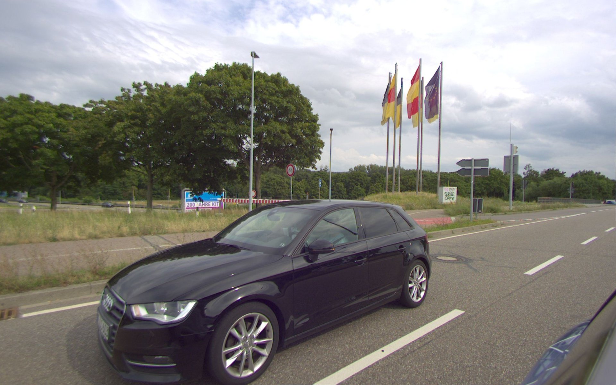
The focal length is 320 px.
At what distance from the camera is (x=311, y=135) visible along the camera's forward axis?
27126 millimetres

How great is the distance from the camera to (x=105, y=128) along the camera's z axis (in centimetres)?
2871

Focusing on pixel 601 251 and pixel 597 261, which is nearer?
pixel 597 261

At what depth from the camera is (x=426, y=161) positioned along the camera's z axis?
5299 cm

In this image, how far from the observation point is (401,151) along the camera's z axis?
2080 inches

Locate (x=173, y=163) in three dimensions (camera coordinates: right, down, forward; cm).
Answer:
(-1142, -212, 2784)

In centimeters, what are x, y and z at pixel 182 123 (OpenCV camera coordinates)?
(-956, -498, 2502)

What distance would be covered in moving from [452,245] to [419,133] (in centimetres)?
3894

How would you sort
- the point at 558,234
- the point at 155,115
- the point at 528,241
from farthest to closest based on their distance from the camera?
the point at 155,115, the point at 558,234, the point at 528,241

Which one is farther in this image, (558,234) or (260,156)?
(260,156)

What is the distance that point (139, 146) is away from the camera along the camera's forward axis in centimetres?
2823

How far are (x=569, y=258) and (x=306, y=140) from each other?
2057 cm

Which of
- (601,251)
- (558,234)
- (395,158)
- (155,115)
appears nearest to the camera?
(601,251)

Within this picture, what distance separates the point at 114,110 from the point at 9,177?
717 inches

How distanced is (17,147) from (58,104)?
22.0 ft

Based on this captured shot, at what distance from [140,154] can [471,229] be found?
26.1 m

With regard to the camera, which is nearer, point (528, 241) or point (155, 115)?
point (528, 241)

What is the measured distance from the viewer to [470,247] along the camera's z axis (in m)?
8.74

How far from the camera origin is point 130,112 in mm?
26956

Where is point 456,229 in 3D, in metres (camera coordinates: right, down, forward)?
(6.08, 1.57, 12.67)

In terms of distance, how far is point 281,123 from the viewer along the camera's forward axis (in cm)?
2594

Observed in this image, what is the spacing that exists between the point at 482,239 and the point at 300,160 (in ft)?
59.9

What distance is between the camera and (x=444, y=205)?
1273 inches
